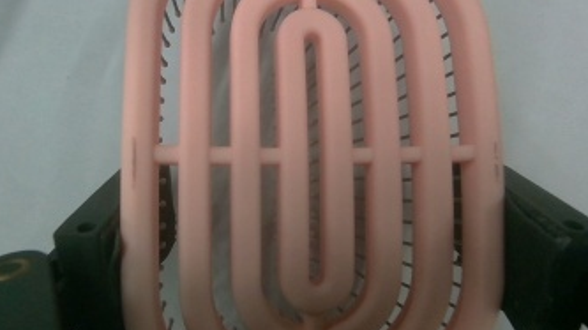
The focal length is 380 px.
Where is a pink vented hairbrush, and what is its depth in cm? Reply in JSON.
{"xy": [294, 182], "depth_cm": 6.7}
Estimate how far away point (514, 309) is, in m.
0.07
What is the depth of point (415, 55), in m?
0.07
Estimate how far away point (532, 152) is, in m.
0.11
